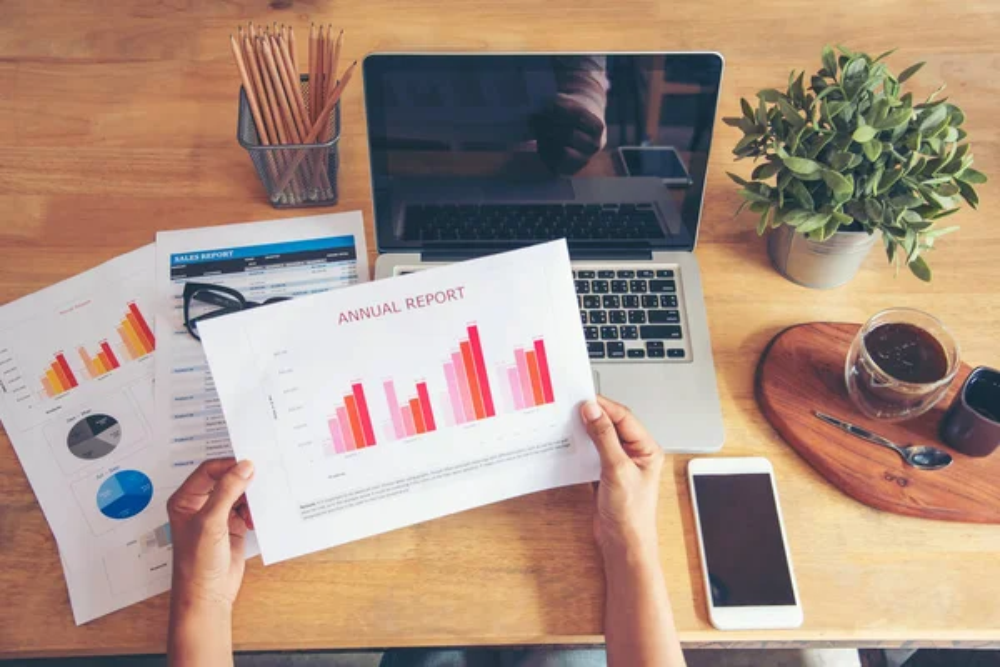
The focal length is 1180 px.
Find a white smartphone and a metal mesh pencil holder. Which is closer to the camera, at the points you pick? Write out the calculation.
White smartphone: pixel (744, 546), depth ≈ 99.4 cm
Metal mesh pencil holder: pixel (294, 160), depth ≈ 110.0 cm
Compare the depths: 99.4 < 110.0
Closer: white smartphone
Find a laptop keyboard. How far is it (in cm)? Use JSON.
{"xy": [629, 314], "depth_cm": 108.1}
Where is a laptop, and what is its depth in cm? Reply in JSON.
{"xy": [564, 187], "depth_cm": 108.3}
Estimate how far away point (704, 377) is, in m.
1.055
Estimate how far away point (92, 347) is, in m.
1.085
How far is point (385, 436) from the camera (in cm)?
97.0
